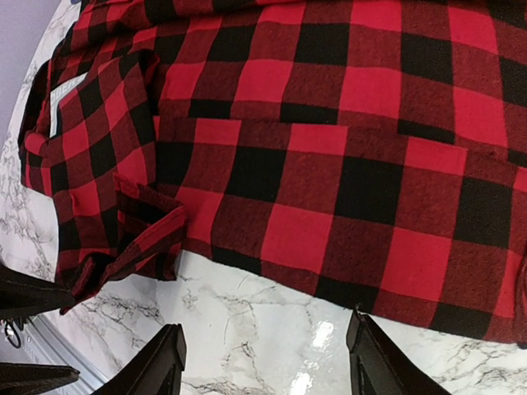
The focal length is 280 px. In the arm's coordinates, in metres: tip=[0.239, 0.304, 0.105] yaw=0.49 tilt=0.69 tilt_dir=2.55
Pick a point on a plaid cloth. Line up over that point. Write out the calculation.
Plaid cloth: at (330, 148)
Going straight down, the gripper lands at: (308, 292)
Gap right in the image ~ 0.019 m
Gap up in the image ~ 0.092 m
Image right, in the arm's axes = (cos(yaw), sin(yaw)) = (cos(0.49), sin(0.49)) = (0.882, 0.471)
Image up, in the arm's axes = (-sin(yaw), cos(yaw)) = (-0.471, 0.882)
Move = gap right * image right + gap up * image up = 0.019 * (0.882, 0.471) + 0.092 * (-0.471, 0.882) = (-0.027, 0.090) m
New position = tip + move = (0.239, 0.304) + (-0.027, 0.090) = (0.212, 0.394) m
Distance to move = sqrt((-0.027)**2 + 0.090**2) = 0.094 m
Lined up already (within 0.02 m)? 0.094 >= 0.02, so no
